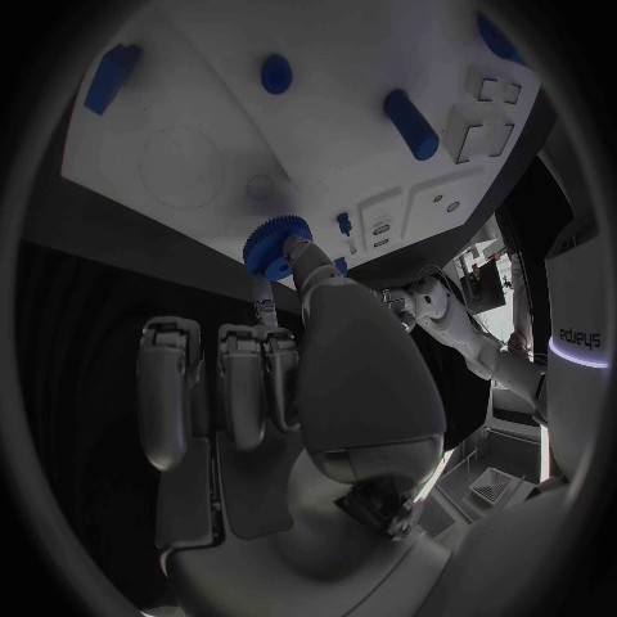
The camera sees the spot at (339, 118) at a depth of 7.7 centimeters.
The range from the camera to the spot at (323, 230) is 20.3 centimeters.
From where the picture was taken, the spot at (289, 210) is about 15.9 centimeters away.
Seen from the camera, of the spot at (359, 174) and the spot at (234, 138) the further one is the spot at (359, 174).
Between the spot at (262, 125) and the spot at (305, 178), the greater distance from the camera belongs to the spot at (305, 178).
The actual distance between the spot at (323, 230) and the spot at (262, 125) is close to 13.7 centimeters.
